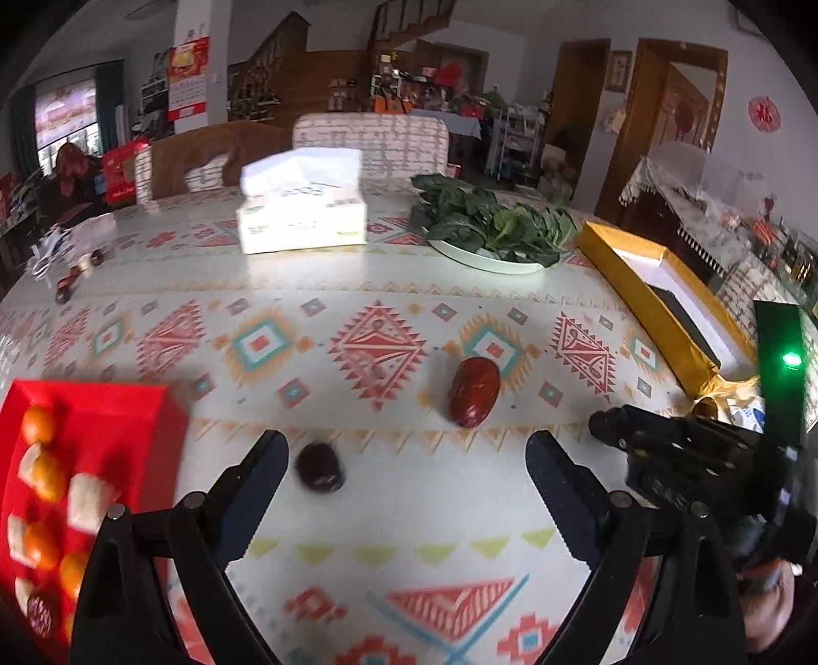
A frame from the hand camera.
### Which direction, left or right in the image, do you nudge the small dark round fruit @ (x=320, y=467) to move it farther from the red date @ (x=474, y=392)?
left

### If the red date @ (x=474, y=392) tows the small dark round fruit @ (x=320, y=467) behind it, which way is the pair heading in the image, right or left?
right

